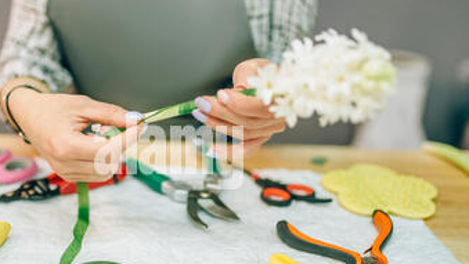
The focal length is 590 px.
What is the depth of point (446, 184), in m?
0.650
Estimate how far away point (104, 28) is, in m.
0.734
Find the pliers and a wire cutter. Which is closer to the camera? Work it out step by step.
Pliers: at (343, 253), depth ~ 50.1 cm
Wire cutter: at (44, 190), depth ~ 59.6 cm
Depths: 50.1 < 59.6
Closer to the camera: pliers
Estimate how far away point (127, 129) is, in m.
0.488
